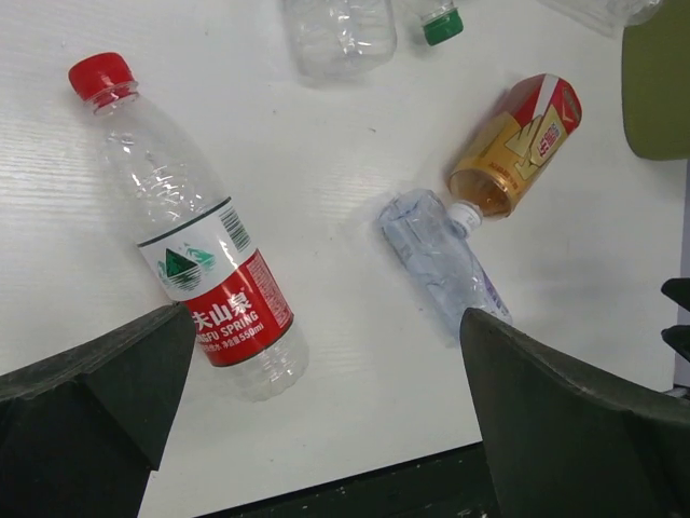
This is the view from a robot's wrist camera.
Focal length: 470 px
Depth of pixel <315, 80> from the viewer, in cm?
The depth is 37.2 cm.
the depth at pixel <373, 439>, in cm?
Close to 41.9 cm.
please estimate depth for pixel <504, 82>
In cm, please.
It's about 48.8 cm away.
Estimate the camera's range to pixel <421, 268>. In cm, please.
That's 40.4 cm.
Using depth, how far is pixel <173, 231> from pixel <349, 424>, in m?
roughly 0.237 m
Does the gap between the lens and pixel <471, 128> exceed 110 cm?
no
